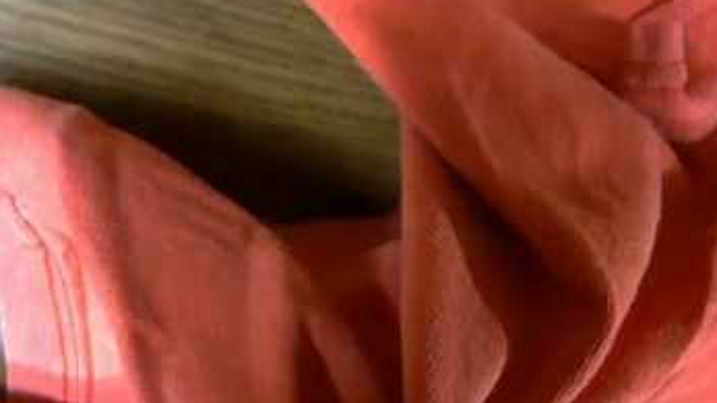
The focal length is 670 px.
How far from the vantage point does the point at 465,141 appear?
14.4 centimetres

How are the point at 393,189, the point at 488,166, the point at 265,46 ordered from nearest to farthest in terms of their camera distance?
the point at 488,166, the point at 265,46, the point at 393,189

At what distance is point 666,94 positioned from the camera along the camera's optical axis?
0.183 metres

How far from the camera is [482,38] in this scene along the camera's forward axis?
14.7cm

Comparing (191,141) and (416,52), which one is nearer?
(416,52)

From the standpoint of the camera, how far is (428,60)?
0.481ft

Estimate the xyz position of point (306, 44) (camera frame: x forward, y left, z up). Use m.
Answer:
(0.167, 0.012, 0.038)

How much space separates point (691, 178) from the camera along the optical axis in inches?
7.71

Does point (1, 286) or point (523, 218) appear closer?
point (523, 218)

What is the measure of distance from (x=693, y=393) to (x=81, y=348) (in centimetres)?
22.3

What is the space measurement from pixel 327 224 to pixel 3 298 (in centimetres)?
8.3

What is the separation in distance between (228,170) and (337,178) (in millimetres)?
29

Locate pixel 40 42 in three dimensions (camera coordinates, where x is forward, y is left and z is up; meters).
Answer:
(0.155, 0.069, 0.035)

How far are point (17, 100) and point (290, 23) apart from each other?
0.061m

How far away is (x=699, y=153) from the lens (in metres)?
0.196

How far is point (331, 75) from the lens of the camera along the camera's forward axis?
6.77 inches

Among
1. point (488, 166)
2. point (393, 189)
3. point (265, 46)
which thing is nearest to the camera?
point (488, 166)

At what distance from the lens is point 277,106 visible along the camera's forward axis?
0.173 meters

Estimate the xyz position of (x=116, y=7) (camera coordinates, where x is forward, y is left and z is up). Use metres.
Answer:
(0.155, 0.053, 0.042)

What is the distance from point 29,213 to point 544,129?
4.60 inches

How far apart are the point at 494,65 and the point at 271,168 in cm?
6.6

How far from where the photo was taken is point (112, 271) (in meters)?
0.141

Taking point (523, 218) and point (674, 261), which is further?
point (674, 261)
